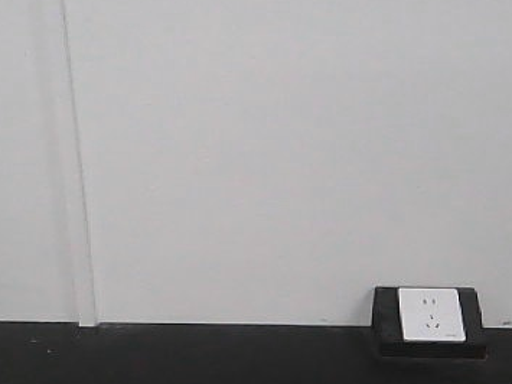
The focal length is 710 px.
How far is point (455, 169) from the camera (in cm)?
97.9
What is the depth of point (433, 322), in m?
1.00
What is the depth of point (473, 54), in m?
0.92
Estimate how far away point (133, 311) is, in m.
1.09
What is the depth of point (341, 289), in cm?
105.8
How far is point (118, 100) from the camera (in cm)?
95.1
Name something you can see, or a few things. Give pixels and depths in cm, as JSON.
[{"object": "white socket black base", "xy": [407, 322], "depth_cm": 99.7}]
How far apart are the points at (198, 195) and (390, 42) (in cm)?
32.7
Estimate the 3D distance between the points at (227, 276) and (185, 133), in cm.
22.1
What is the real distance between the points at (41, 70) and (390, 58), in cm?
45.9
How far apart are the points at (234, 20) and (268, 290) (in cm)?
38.2
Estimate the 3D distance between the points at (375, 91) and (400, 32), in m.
0.08
